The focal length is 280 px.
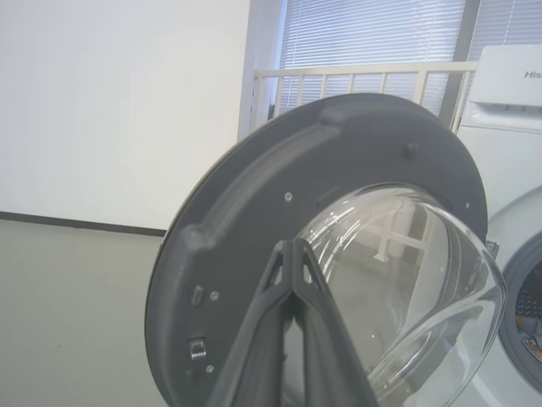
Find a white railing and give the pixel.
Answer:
[362,71]

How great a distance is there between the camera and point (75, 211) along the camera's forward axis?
4.064 ft

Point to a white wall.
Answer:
(81, 102)

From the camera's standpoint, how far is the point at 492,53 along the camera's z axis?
382mm

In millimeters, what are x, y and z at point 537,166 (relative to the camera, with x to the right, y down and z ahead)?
(391, -54, 353)

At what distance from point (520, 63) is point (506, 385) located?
0.525 meters

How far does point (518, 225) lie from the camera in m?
0.384

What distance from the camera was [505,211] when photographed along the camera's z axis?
0.393 m

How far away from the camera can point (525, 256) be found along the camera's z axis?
38.1 cm

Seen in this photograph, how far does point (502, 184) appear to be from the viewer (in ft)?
1.266

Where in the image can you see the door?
(279, 186)

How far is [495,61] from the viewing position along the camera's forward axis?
1.247ft

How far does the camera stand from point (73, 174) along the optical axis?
1.184 metres

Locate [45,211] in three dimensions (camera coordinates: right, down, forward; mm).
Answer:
(-949, 32, 1234)
